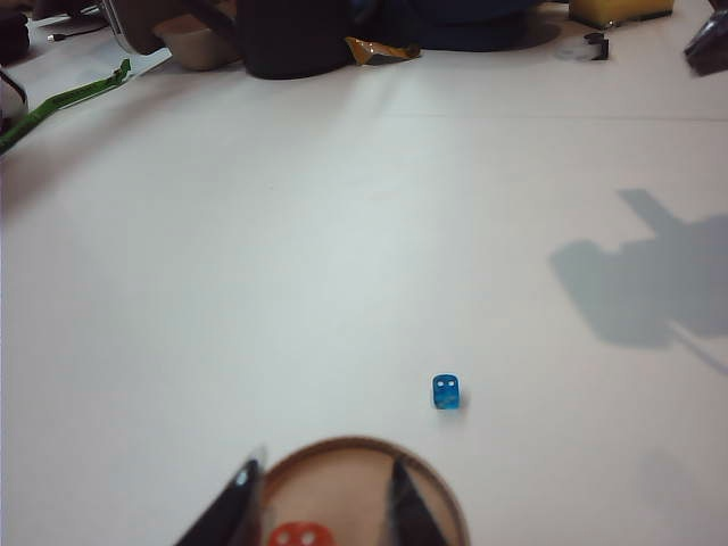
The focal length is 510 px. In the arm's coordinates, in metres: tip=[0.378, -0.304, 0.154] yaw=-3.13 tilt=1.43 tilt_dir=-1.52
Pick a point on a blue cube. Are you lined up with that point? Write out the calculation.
Blue cube: pixel (446, 387)
Going straight down, the gripper lands at: (351, 540)
Offset right in the image ≈ 0.020 m
Offset up in the image ≈ 0.104 m
Image right, in the arm's axes = (cos(yaw), sin(yaw)) = (cos(-3.13), sin(-3.13)) = (-1.000, -0.012)
Image up, in the arm's axes = (-sin(yaw), cos(yaw)) = (0.012, -1.000)
Move = offset right × image right + offset up × image up = 0.020 × (-1.000, -0.012) + 0.104 × (0.012, -1.000) = (-0.019, -0.104) m
Goal = tip + move = (0.378, -0.304) + (-0.019, -0.104) = (0.359, -0.408) m
Distance to move = √((-0.019)² + (-0.104)²) = 0.106 m
Lined up (within 0.02 m)? 0.106 ≥ 0.02, so no
